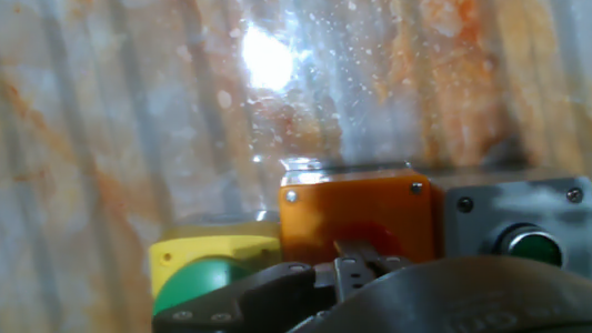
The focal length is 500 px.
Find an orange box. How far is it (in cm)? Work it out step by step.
Position in the image: (359, 205)
Edge pixels: (281, 222), (431, 214)
Span in the image = √((431 − 281)² + (222 − 214)²) = 150 px
Physical span ≈ 7.7 cm
Depth = focal length × physical span ÷ span in the image = 500 × 7.7 ÷ 150 = 25.7 cm
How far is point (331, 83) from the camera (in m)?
0.32
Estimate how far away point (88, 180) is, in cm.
33.5
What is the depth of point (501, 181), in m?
0.25
